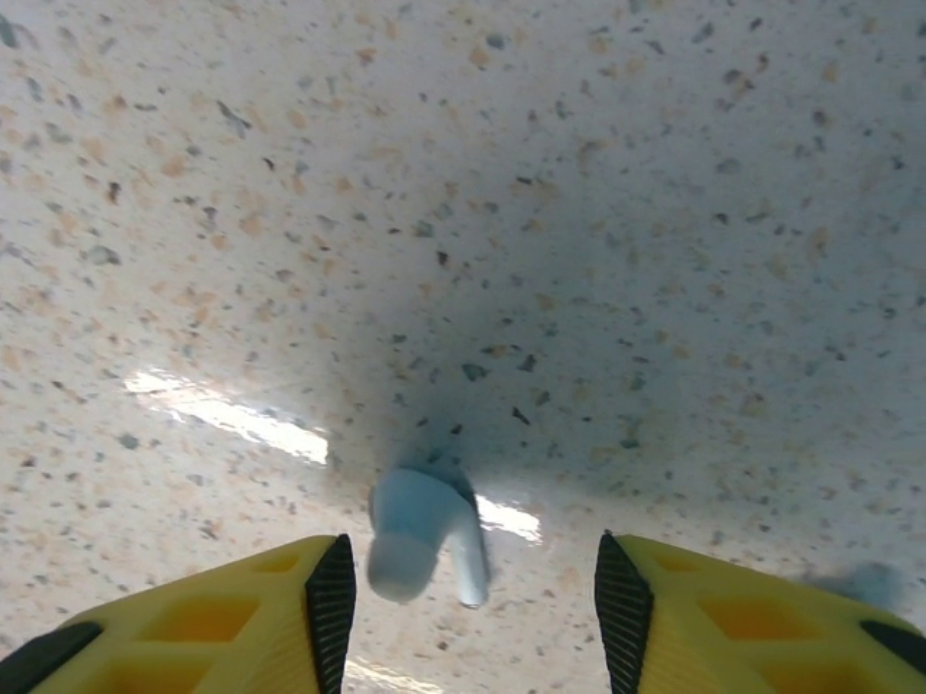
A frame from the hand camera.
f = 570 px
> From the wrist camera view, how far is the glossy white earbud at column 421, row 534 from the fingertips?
About 0.010 m.
